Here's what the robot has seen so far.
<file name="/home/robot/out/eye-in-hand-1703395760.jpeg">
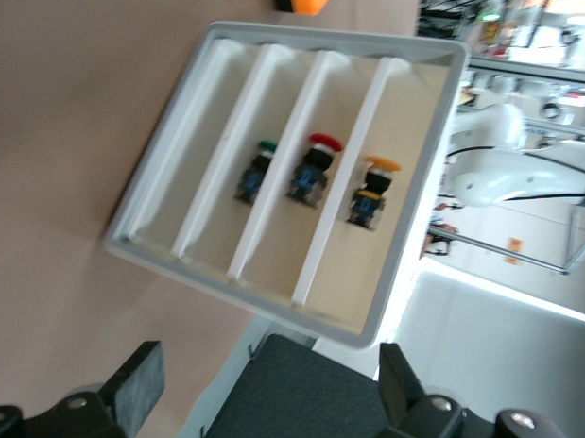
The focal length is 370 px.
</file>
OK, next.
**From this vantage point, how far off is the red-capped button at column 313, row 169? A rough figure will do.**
40cm

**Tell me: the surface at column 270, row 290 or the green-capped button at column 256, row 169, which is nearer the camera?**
The surface at column 270, row 290

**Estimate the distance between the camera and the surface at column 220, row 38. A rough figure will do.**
43cm

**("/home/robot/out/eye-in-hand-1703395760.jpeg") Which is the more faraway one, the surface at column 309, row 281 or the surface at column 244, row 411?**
The surface at column 244, row 411

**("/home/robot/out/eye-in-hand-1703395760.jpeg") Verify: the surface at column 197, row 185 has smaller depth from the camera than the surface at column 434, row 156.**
No

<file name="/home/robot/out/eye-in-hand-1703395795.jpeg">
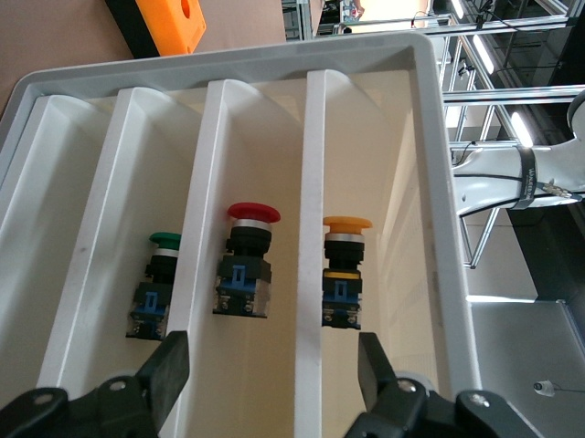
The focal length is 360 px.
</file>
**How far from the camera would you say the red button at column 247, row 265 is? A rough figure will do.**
24cm

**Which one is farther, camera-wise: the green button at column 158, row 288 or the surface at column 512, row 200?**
The surface at column 512, row 200

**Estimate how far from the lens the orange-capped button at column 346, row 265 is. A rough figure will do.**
25cm

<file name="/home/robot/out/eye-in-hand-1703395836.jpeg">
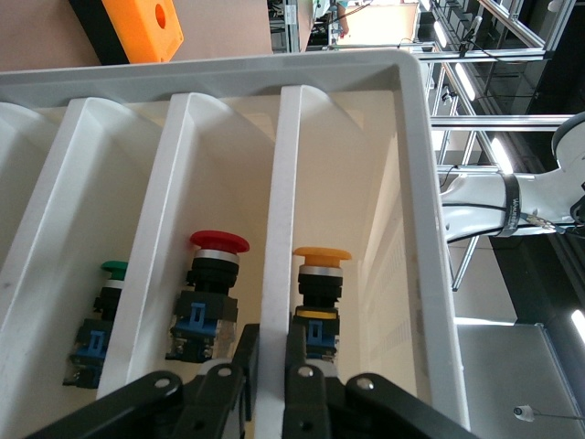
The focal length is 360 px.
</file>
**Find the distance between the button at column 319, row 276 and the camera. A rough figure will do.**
23cm

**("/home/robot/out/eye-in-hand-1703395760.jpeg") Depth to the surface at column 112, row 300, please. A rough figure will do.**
43cm

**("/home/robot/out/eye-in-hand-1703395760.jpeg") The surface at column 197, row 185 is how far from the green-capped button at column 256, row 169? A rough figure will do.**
7cm

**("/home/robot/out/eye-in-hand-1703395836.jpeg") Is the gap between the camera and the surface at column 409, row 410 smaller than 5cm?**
No

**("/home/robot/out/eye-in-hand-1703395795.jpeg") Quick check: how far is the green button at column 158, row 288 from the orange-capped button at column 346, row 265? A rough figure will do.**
13cm

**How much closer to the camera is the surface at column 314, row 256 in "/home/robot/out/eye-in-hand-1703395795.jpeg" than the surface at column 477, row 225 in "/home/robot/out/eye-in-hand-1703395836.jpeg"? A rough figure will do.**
38cm

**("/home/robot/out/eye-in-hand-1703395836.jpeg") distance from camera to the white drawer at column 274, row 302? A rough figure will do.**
15cm

